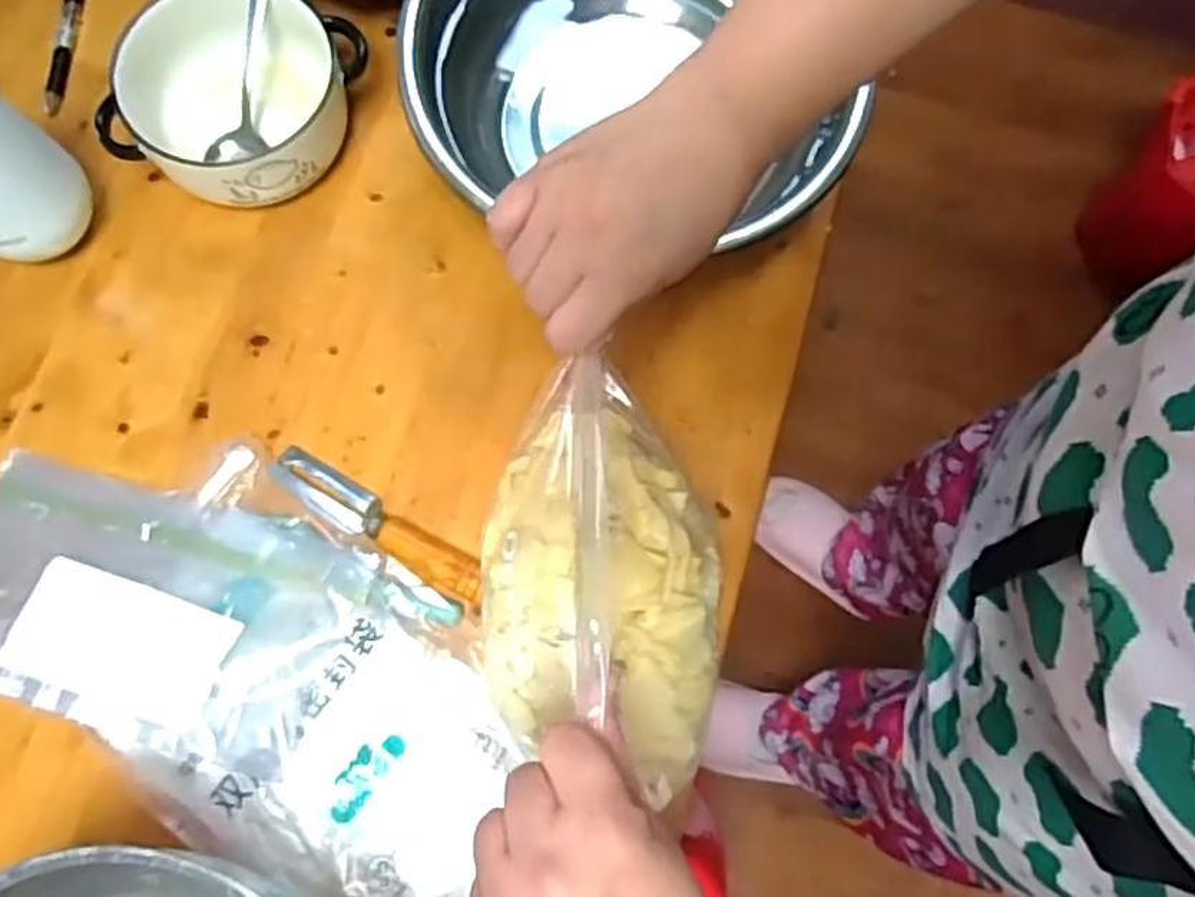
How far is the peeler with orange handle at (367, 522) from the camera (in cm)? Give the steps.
Opposite edges: (276, 460), (480, 590)
Real size ≈ 15.8 cm
Size in the image = √((480 - 276)² + (590 - 460)²) = 242 px
Focal length ≈ 880 px
Distance from the camera = focal length · real size / size in the image = 880 · 15.8 / 242 = 57.5 cm
